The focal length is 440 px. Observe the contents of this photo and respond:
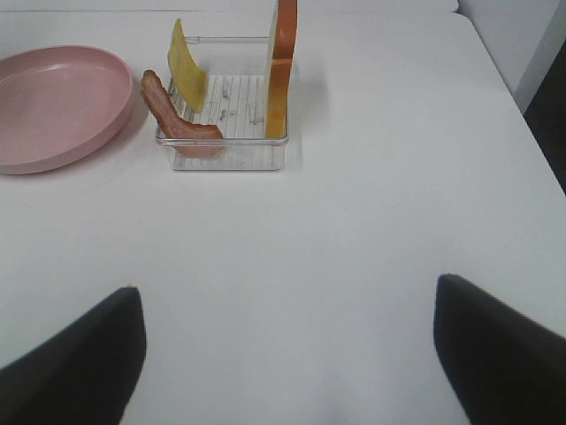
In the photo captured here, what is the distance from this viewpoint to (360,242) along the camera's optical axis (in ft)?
1.371

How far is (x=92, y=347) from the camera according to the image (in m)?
0.090

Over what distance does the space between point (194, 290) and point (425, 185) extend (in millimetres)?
258

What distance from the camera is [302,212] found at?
44.1 cm

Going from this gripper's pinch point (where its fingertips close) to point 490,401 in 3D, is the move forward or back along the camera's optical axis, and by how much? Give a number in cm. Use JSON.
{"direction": "back", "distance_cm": 2.6}

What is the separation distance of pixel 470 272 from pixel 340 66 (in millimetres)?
327

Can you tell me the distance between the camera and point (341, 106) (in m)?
0.547

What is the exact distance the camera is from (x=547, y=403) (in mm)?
74

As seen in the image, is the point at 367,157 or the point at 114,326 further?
the point at 367,157

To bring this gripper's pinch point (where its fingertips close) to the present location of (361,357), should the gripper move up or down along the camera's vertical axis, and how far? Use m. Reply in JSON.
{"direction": "down", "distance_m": 0.095}

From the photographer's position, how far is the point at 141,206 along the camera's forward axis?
17.61 inches

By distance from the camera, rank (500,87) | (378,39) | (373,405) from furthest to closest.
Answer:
(378,39), (500,87), (373,405)

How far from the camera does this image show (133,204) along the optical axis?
44.9 cm

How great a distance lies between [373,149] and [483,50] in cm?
26.1

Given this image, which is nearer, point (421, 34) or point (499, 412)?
point (499, 412)

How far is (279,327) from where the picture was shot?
0.363 m

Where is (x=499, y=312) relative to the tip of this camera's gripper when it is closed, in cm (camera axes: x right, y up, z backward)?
(4.5, 0.7, 2.6)

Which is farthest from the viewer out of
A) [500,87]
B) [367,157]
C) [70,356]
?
[500,87]

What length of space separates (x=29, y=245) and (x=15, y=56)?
283mm

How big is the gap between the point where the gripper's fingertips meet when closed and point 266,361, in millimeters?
246

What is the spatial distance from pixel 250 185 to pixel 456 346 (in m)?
0.368

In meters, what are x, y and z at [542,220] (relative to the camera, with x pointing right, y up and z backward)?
(0.252, -0.024, -0.435)

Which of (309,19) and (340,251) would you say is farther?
(309,19)

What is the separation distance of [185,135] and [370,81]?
265 mm

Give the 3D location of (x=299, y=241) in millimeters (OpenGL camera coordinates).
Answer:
(15, -43, -419)

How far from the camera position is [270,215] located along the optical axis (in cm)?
43.9

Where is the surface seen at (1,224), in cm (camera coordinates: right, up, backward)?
(-27.4, -2.8, -43.3)
